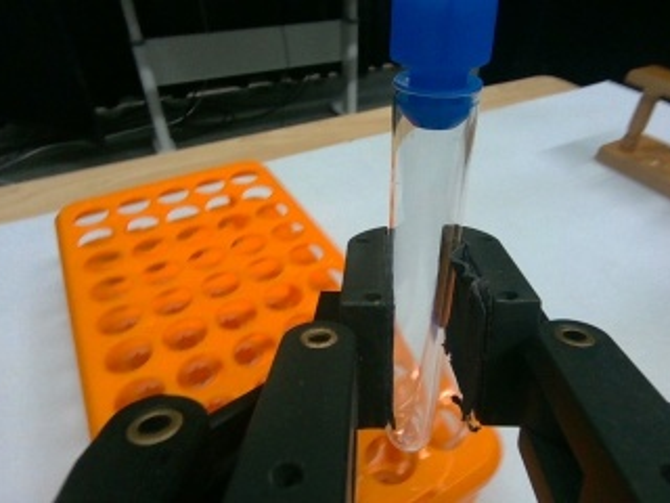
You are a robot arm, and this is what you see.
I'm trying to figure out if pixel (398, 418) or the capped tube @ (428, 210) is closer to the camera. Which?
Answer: the capped tube @ (428, 210)
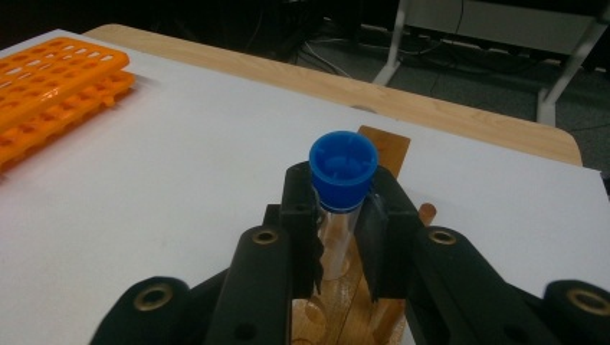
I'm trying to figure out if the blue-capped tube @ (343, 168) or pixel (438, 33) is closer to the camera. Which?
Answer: the blue-capped tube @ (343, 168)
